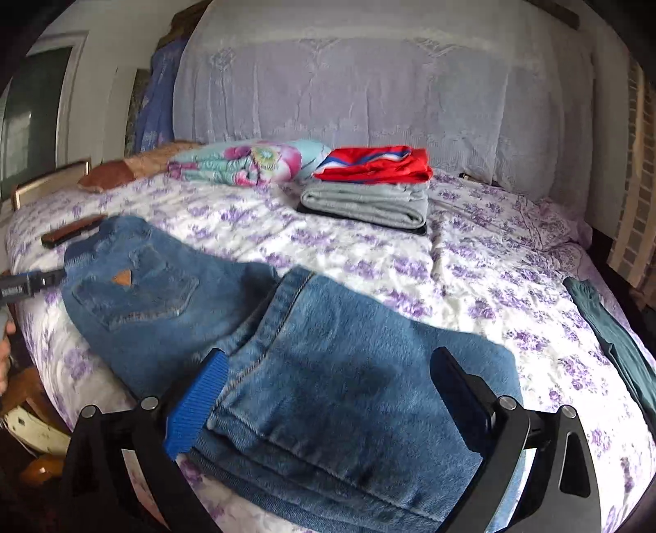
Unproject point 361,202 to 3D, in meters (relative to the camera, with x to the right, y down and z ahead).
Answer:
(0.061, -0.147, 0.467)

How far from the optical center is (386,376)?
13.6 centimetres

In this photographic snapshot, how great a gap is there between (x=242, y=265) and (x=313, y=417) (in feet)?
0.547

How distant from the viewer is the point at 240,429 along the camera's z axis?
105 millimetres

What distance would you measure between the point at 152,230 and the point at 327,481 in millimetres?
313

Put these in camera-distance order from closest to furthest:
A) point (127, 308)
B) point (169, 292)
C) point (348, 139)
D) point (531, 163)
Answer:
point (127, 308), point (169, 292), point (531, 163), point (348, 139)

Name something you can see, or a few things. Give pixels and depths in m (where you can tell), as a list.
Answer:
- jeans (328, 368): 0.136 m
- dark green garment (615, 340)

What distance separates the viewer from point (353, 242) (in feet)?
1.259

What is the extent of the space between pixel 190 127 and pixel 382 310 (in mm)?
1330

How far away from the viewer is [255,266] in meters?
0.234

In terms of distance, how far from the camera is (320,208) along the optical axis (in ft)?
1.561

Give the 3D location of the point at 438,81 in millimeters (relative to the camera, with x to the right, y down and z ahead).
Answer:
(374, -679, 604)

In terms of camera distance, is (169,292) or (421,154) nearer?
(169,292)

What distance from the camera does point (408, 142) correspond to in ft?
2.472

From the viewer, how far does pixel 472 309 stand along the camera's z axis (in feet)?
0.872

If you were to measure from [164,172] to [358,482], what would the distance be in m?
0.959

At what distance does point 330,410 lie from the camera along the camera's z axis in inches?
4.64

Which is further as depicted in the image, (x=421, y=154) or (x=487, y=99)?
(x=487, y=99)
